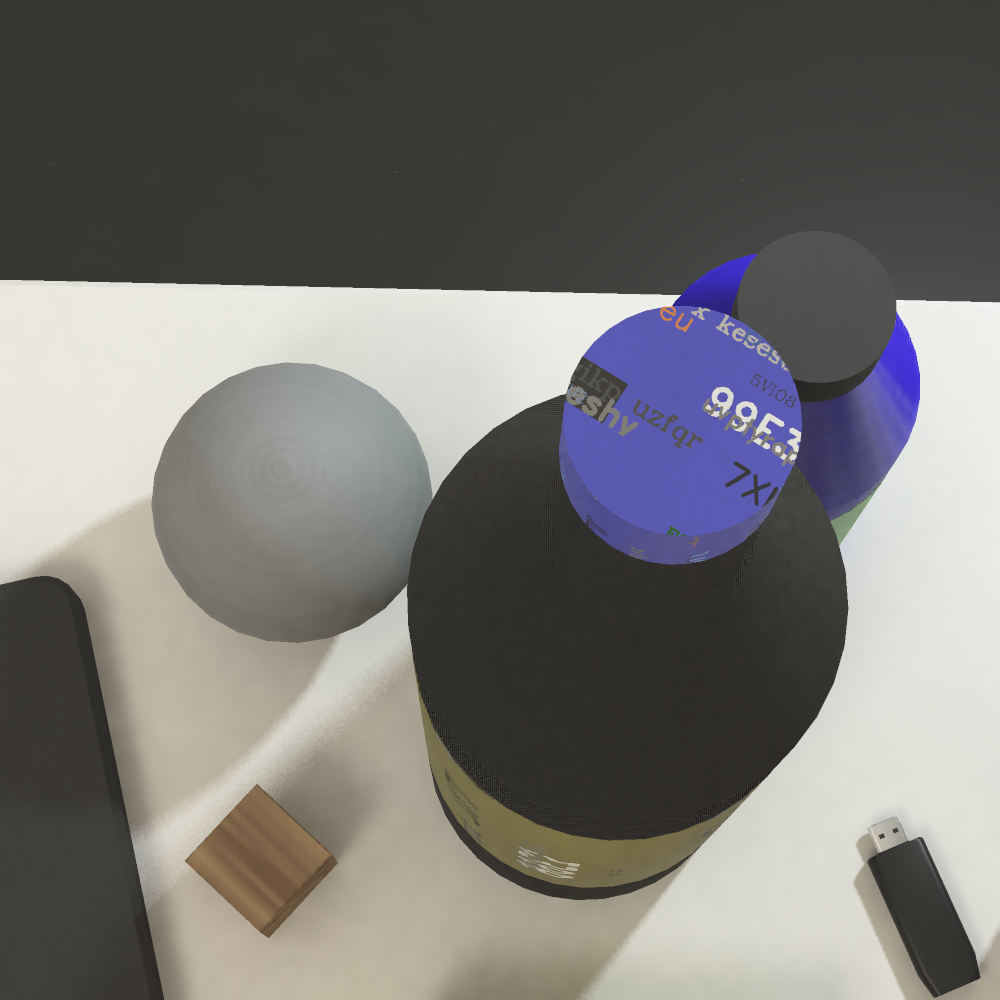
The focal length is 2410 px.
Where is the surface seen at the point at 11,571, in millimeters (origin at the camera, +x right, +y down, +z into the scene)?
(-123, 18, 604)

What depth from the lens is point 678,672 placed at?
37.0 centimetres

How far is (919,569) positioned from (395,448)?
0.14 meters

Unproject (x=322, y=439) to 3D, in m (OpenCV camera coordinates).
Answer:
(-0.040, -0.014, 0.545)

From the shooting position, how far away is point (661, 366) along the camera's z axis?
0.30m

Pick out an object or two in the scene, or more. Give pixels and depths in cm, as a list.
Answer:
- cube [262,861]: 56.3 cm
- bottle [625,608]: 34.6 cm

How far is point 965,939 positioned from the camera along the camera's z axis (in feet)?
1.90

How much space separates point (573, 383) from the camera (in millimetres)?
303

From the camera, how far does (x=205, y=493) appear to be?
1.790 ft

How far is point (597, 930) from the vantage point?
0.58 m

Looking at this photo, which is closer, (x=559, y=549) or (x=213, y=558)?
(x=559, y=549)

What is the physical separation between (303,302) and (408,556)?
0.09 m

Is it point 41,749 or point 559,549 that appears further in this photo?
point 41,749

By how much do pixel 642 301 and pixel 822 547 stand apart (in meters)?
0.23

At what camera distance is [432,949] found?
583 millimetres

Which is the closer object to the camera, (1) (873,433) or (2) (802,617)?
(2) (802,617)

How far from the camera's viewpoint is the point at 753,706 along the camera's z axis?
1.274ft

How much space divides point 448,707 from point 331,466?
0.15m
